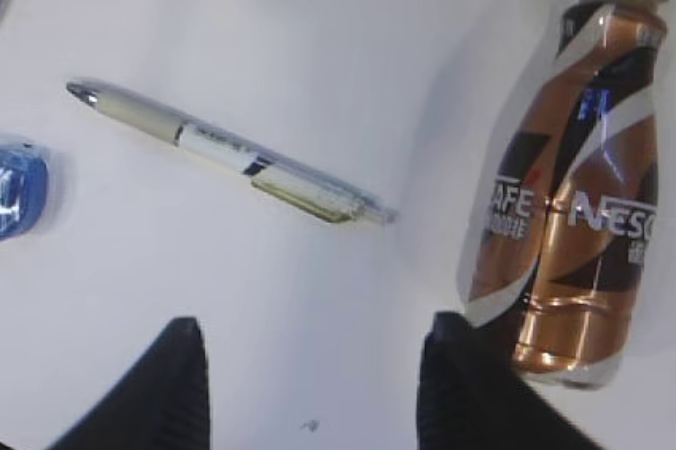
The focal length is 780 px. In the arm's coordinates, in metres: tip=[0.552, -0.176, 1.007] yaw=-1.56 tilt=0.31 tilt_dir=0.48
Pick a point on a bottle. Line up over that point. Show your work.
Bottle: at (573, 202)
Where the gripper would land: (370, 155)
Gap right in the picture: about 0.073 m
Gap up in the picture: about -0.008 m
Picture right, in the arm's axes = (cos(yaw), sin(yaw)) = (cos(-1.56), sin(-1.56)) = (0.011, -1.000)
Picture up, in the arm's axes = (-sin(yaw), cos(yaw)) = (1.000, 0.011)
Move = gap right * picture right + gap up * picture up = 0.073 * (0.011, -1.000) + (-0.008) * (1.000, 0.011) = (-0.007, -0.073) m
New position = tip + move = (0.552, -0.176) + (-0.007, -0.073) = (0.545, -0.249) m
Length of the move = sqrt((-0.007)^2 + (-0.073)^2) = 0.073 m
Lined up before moving (within 0.02 m)? 0.073 >= 0.02, so no
